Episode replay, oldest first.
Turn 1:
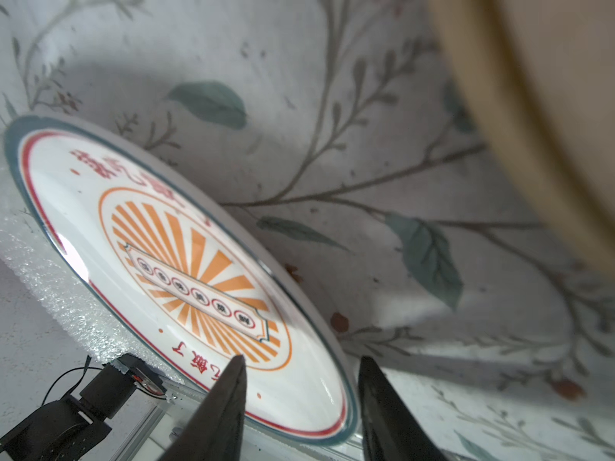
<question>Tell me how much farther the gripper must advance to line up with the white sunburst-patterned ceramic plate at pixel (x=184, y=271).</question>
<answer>1.4 inches</answer>
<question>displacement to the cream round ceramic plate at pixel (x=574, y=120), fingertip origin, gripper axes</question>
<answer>Right by 1.6 inches, up by 3.3 inches and back by 0.8 inches</answer>
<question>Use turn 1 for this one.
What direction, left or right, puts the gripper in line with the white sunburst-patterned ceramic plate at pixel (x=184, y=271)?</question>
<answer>Left</answer>
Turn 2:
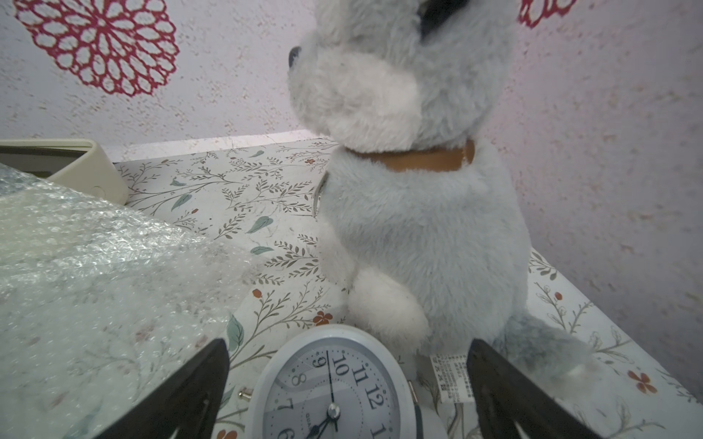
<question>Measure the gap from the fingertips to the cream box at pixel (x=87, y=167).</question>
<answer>12.8 inches</answer>
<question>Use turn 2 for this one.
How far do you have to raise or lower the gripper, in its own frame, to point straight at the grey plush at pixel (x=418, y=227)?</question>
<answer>Up by 1.0 inches</answer>
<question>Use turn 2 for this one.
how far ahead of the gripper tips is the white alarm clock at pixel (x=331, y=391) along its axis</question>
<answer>0.6 inches</answer>
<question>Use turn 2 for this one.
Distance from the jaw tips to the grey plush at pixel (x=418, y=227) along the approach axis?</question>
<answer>2.0 inches</answer>
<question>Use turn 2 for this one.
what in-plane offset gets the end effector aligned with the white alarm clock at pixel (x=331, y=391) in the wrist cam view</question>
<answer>Left by 0.4 inches and down by 1.9 inches</answer>
